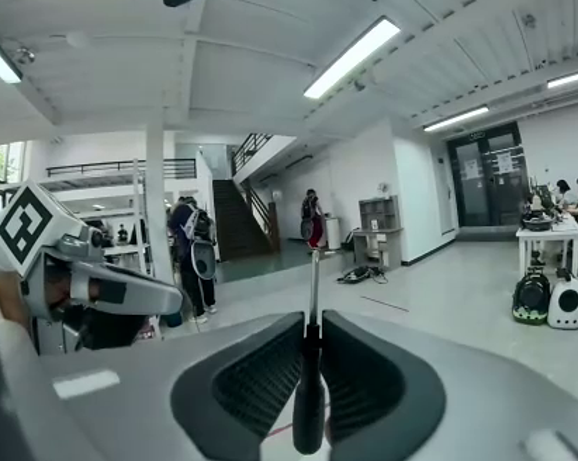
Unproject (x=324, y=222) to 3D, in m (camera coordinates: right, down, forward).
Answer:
(0.863, -0.186, 5.190)

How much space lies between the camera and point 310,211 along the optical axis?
526.1cm

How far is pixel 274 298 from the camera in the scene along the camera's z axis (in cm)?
340.4

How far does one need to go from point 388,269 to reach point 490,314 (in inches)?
86.86

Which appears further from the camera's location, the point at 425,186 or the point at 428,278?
the point at 425,186

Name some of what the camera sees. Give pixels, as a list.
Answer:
- slim screwdriver (307, 397)

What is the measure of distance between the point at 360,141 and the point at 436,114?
177.8 centimetres

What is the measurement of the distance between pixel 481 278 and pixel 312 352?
3.633 m

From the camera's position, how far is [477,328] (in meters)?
1.496

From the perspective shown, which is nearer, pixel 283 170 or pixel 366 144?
pixel 366 144

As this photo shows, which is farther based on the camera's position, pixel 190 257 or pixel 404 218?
pixel 404 218

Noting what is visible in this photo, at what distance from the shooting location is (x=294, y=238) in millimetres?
6141

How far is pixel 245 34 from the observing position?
1648mm

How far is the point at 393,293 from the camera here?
280.7cm

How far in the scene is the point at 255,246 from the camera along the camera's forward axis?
18.679 feet

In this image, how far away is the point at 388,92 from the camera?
9.491ft

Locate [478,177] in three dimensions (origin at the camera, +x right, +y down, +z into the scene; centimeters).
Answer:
(472.3, -123.1, 398.8)

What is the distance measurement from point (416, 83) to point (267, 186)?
4567 mm
